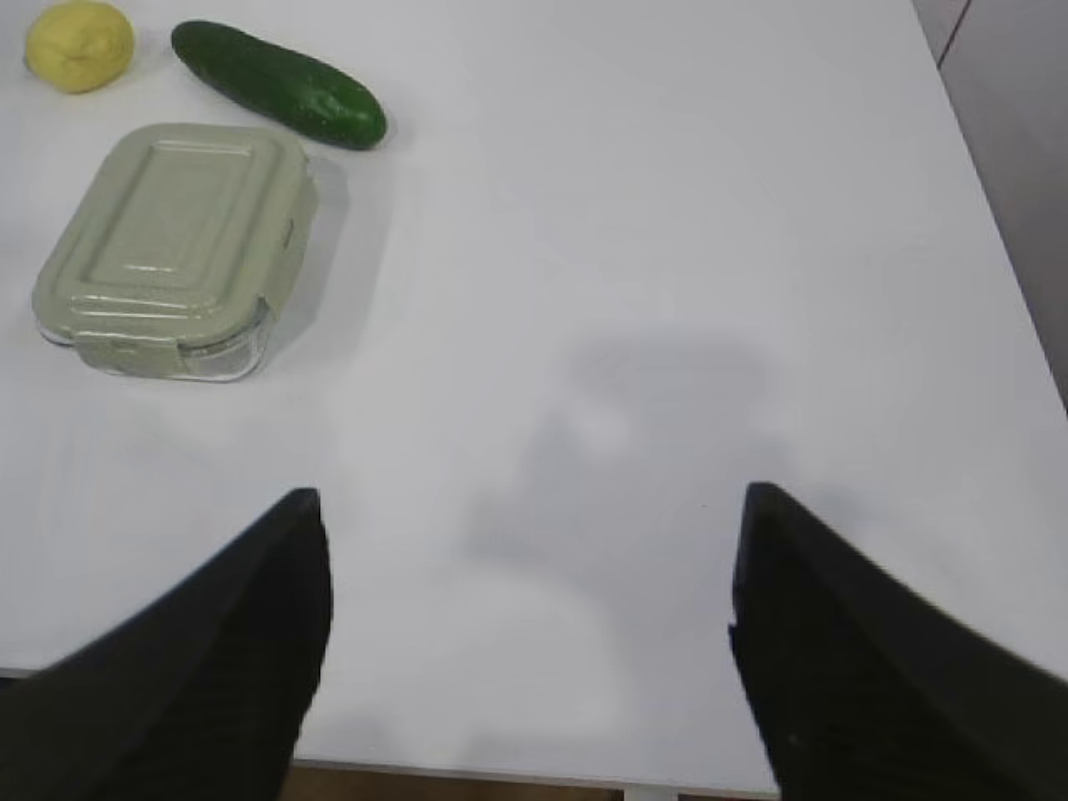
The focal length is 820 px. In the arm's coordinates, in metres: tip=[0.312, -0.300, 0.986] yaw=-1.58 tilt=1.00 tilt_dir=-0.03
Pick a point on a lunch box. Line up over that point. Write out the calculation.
Lunch box: pixel (177, 249)
Where the gripper would land: (501, 765)
Offset right in the picture ≈ -0.153 m
Offset up in the picture ≈ 0.212 m
Picture right, in the arm's axes = (cos(yaw), sin(yaw)) = (cos(-1.58), sin(-1.58)) = (-0.009, -1.000)
Picture up, in the arm's axes = (-sin(yaw), cos(yaw)) = (1.000, -0.009)
Move = offset right × picture right + offset up × picture up = -0.153 × (-0.009, -1.000) + 0.212 × (1.000, -0.009) = (0.213, 0.151) m
Target = tip + move = (0.312, -0.300) + (0.213, 0.151) = (0.525, -0.149) m
Distance to move = √(0.213² + 0.151²) = 0.261 m
Already lined up (within 0.02 m)? 0.261 ≥ 0.02, so no
